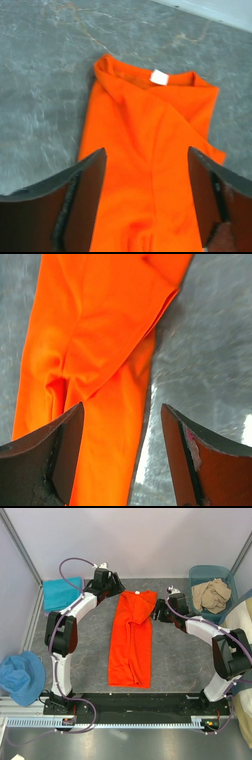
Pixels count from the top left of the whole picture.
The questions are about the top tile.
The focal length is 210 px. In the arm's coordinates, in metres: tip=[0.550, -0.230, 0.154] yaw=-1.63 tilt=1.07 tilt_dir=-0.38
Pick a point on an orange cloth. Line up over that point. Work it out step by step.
Orange cloth: pixel (145, 157)
Going straight down, the gripper lands at: (96, 151)
Gap right in the picture ≈ 0.062 m
Gap up in the picture ≈ -0.009 m
Picture right, in the arm's axes = (cos(yaw), sin(yaw)) = (cos(-1.63), sin(-1.63)) = (-0.059, -0.998)
Picture up, in the arm's axes = (-sin(yaw), cos(yaw)) = (0.998, -0.059)
Move = gap right · picture right + gap up · picture up = 0.062 · (-0.059, -0.998) + (-0.009) · (0.998, -0.059) = (-0.013, -0.061) m
Goal = tip + move = (0.550, -0.230) + (-0.013, -0.061) = (0.537, -0.291) m
Distance to move = √((-0.013)² + (-0.061)²) = 0.062 m
Already lined up (within 0.02 m)? 0.062 ≥ 0.02, so no
